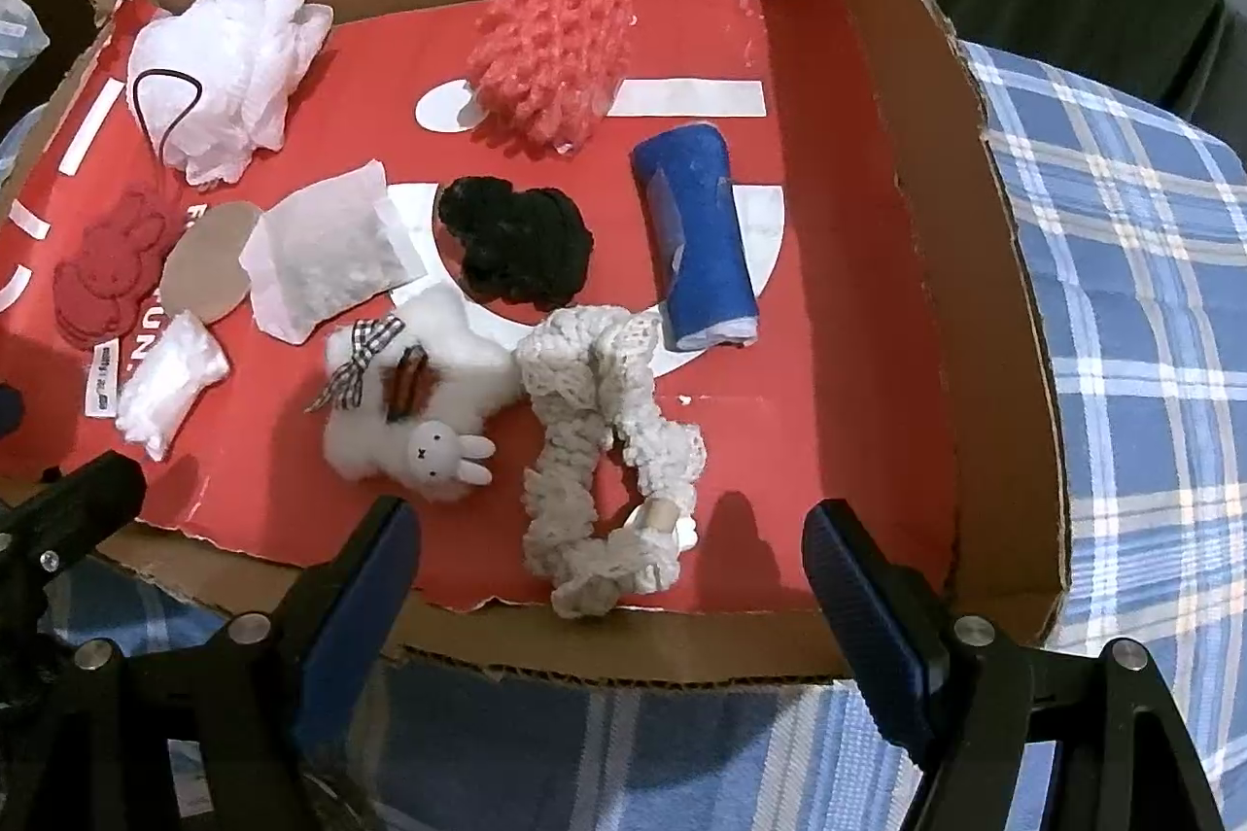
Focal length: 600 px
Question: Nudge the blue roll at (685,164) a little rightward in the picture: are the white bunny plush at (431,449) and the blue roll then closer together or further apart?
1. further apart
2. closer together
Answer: 1

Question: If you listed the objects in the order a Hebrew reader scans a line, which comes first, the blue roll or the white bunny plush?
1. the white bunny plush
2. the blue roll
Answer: 2

